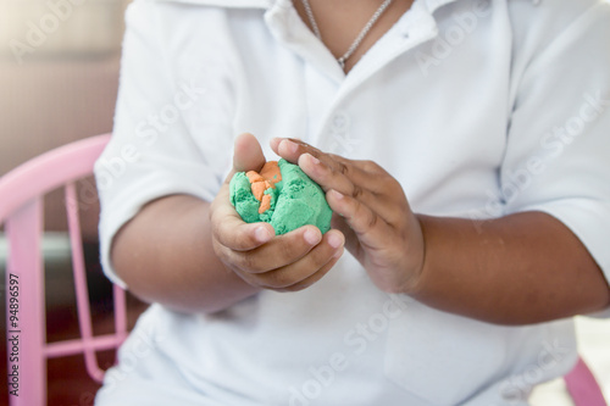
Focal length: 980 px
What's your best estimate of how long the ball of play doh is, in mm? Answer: 52
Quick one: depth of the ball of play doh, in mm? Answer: 473
